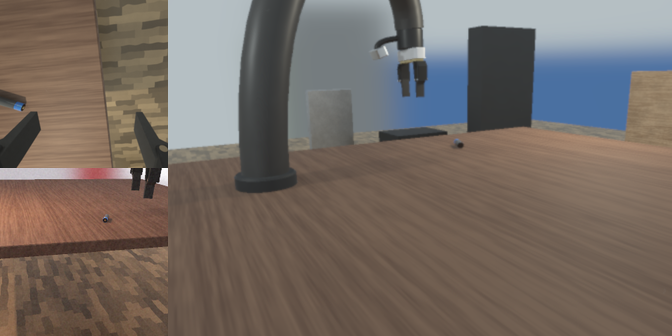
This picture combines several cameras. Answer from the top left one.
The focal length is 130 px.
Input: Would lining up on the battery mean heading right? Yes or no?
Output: no
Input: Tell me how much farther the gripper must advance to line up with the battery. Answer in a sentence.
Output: Moving straight along its axis, the tool tip reaches the level of the battery after 10.0 cm.
